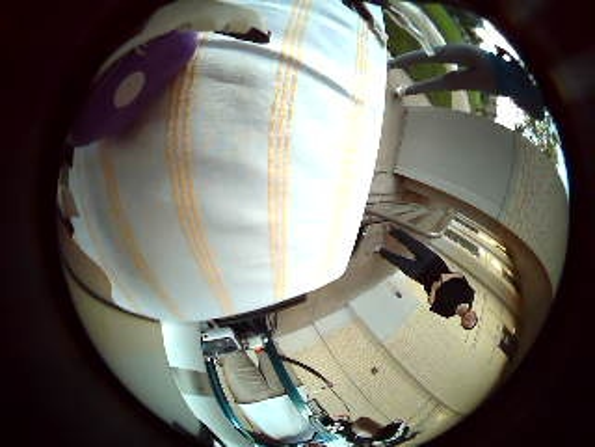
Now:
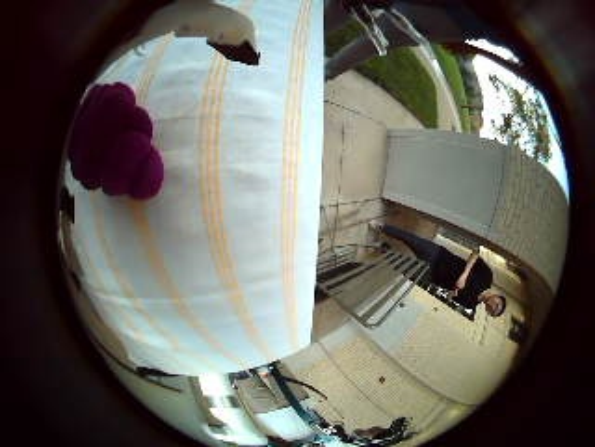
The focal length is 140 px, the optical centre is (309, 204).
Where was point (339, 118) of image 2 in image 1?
hidden
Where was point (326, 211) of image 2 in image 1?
hidden
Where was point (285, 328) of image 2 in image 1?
[341, 159]
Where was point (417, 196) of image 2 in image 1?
[431, 172]
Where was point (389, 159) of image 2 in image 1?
[404, 134]
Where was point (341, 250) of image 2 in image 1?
hidden
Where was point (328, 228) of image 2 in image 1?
hidden
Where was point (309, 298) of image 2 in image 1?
[381, 104]
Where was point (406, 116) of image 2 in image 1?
[422, 98]
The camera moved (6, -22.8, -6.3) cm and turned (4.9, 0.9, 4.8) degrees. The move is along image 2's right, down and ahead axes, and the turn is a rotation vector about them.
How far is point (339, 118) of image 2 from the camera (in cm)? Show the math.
Match in image 1: hidden, so can't triangulate
Depth ~ 93.7 cm
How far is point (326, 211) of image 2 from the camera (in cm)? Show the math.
Match in image 1: hidden, so can't triangulate
Depth ~ 112.9 cm
